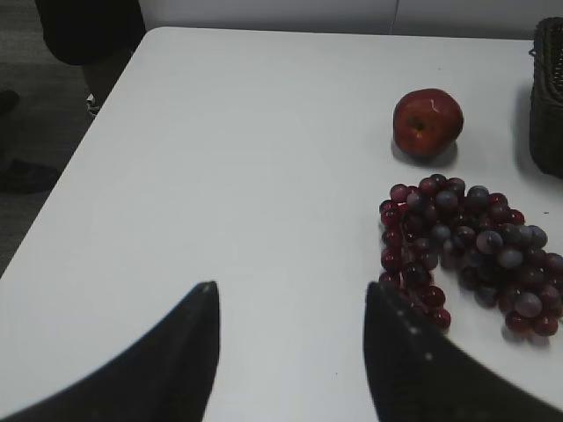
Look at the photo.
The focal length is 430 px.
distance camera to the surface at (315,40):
0.655 m
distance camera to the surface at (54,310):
0.365 m
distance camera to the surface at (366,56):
0.626 m
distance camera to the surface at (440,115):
0.445 m
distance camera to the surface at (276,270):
0.391 m
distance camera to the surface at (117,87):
0.582 m
